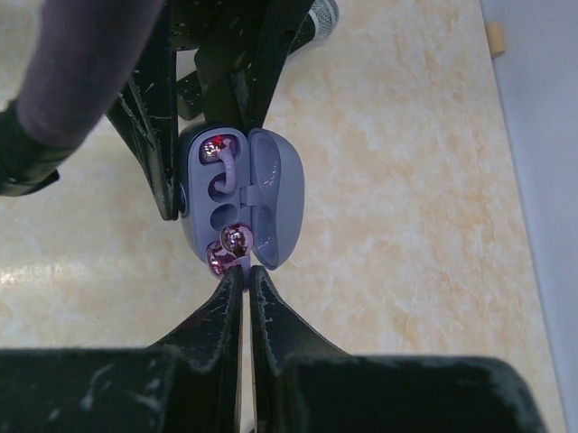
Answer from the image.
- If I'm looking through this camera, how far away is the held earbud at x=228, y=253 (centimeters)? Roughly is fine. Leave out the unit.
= 15
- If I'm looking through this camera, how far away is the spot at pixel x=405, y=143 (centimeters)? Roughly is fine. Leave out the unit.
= 53
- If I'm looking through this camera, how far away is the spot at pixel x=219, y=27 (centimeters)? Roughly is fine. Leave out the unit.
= 16
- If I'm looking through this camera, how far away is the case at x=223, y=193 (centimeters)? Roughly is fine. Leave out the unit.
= 16
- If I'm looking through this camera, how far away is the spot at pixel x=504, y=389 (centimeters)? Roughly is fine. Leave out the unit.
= 3
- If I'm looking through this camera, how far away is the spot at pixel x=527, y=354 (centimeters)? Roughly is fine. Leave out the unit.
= 57
